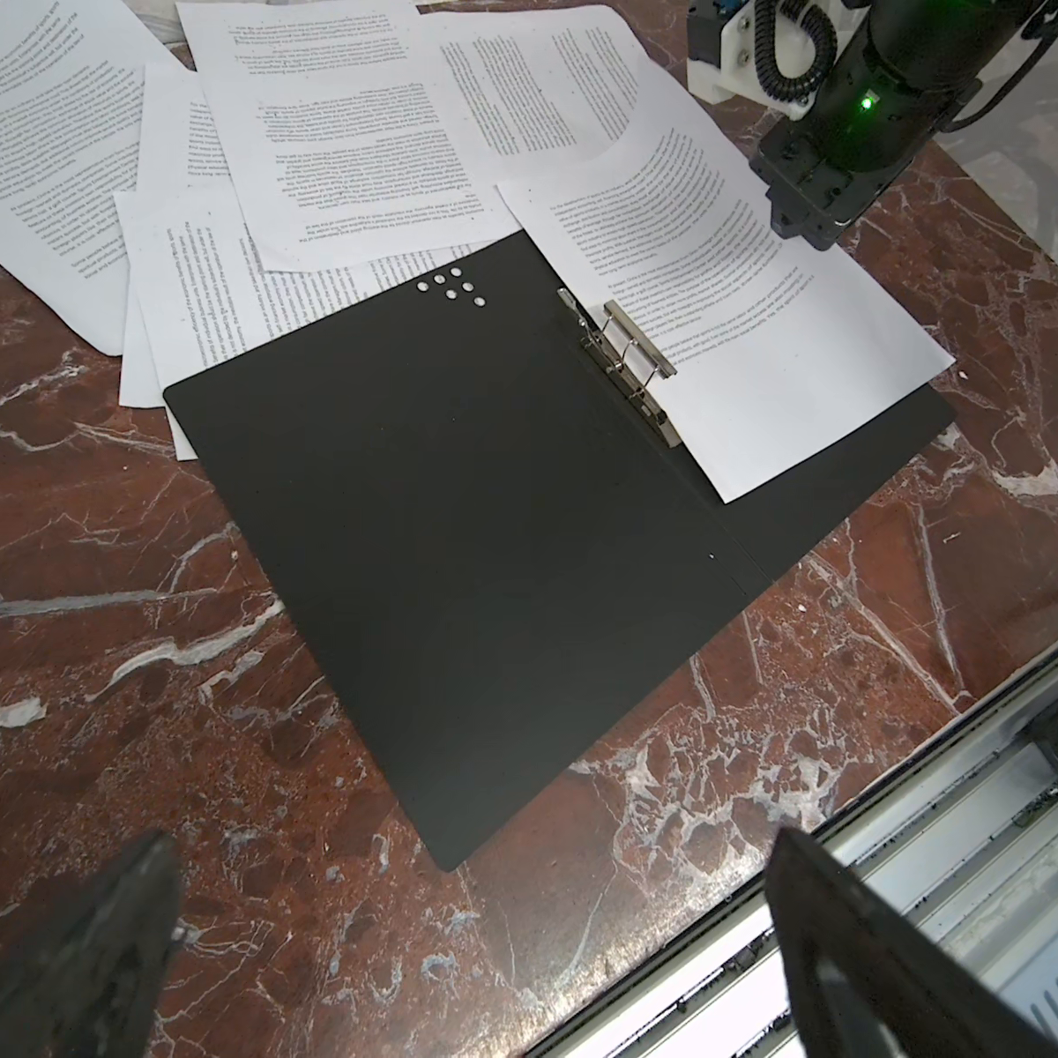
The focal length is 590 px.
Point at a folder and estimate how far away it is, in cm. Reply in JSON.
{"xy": [506, 556], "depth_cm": 35.7}
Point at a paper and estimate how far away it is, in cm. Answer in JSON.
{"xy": [794, 346], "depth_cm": 45.8}
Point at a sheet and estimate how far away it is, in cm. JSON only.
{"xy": [347, 145], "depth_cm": 47.5}
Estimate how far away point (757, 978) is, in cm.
29.3
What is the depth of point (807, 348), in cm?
45.9
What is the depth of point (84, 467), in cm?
34.3
